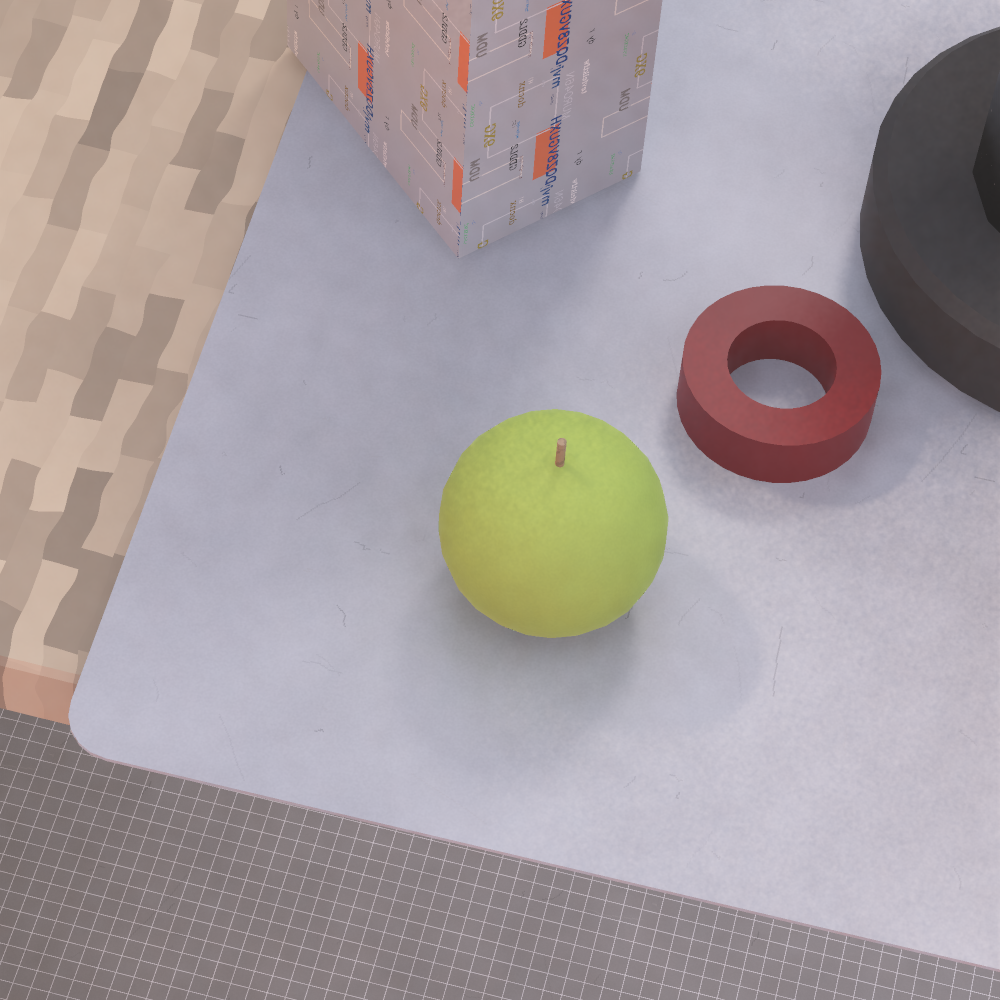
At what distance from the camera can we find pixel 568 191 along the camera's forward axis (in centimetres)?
91.7

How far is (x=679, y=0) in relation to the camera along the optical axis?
975 millimetres

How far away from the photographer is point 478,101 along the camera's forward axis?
2.802ft

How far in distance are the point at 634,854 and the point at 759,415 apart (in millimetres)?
138

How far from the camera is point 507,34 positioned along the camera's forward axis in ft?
2.75

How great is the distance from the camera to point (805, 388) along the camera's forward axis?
88.9 cm

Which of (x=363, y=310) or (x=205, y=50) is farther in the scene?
(x=205, y=50)

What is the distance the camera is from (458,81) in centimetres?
84.9

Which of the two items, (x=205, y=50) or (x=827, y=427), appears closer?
(x=827, y=427)

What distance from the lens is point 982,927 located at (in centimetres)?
79.2

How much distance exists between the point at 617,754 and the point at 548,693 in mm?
26

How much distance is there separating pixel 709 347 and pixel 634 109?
0.08 m

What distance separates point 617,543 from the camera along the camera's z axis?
0.80 meters

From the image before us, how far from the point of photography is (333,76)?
93.2 centimetres

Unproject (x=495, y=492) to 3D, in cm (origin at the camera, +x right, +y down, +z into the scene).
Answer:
(-0.1, -0.2, 79.8)

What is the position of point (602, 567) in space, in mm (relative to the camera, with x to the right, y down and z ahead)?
(27, 18, 797)

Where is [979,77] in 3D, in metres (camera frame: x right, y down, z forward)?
(0.146, -0.129, 0.915)

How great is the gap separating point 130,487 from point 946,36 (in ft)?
1.02

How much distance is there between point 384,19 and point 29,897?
86.7 cm

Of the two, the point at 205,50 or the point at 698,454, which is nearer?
the point at 698,454

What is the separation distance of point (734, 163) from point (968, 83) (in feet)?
0.25
